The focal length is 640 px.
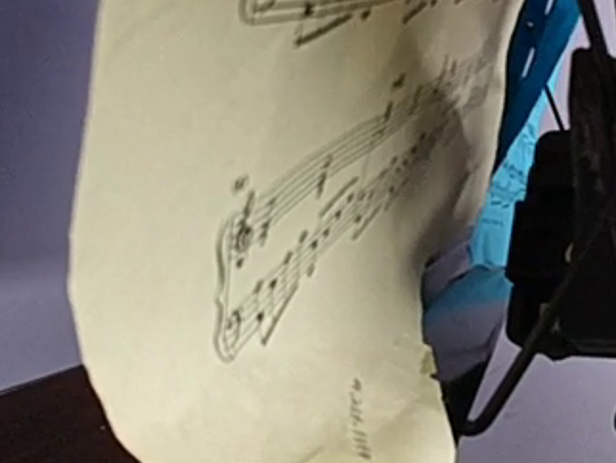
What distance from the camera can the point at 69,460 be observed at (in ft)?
2.12

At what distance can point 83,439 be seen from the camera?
0.69 meters

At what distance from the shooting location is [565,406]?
796 mm

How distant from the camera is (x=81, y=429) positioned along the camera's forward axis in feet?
2.29

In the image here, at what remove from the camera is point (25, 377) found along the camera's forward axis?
0.72 m

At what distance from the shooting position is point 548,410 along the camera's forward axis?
31.76 inches

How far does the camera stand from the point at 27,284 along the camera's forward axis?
0.66 m
